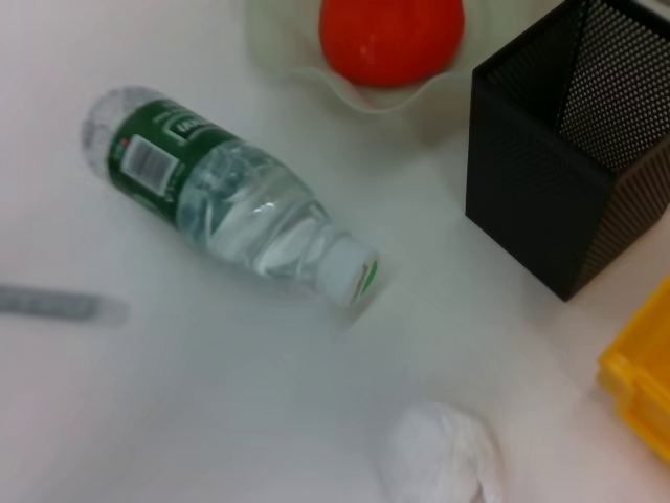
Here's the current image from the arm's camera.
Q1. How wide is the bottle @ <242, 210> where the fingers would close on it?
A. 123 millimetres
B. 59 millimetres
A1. B. 59 millimetres

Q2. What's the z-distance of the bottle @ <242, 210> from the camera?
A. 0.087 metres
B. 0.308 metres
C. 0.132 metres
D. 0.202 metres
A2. B. 0.308 metres

